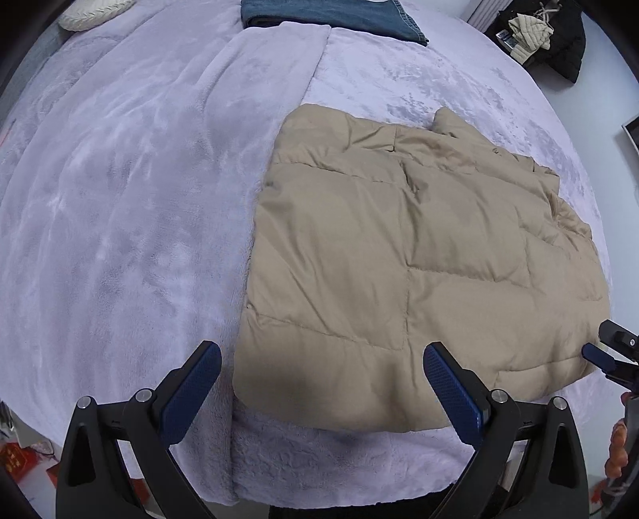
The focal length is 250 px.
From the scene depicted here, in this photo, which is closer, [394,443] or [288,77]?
[394,443]

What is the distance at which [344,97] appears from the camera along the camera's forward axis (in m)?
0.279

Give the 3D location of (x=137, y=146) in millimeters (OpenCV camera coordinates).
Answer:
(-215, -149, 201)

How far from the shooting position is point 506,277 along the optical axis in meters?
0.201

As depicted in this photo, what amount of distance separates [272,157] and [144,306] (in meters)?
0.188

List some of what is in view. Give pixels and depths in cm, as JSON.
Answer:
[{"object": "bed", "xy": [120, 200], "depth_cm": 18.9}]

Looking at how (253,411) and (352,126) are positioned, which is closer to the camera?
(253,411)

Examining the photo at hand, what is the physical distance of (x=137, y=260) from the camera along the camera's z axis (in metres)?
0.185

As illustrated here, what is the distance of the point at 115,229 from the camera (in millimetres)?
183

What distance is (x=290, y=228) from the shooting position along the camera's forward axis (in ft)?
0.626

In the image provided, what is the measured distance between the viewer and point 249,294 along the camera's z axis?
0.182 meters

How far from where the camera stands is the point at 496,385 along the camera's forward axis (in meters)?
0.168

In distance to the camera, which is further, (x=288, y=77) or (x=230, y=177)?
(x=288, y=77)

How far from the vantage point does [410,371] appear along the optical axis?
16.5 centimetres

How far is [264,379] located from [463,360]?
0.522 feet

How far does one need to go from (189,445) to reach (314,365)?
133 mm

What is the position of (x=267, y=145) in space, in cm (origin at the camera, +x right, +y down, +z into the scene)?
(-5.6, -13.5, 23.2)

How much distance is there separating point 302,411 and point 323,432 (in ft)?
0.136
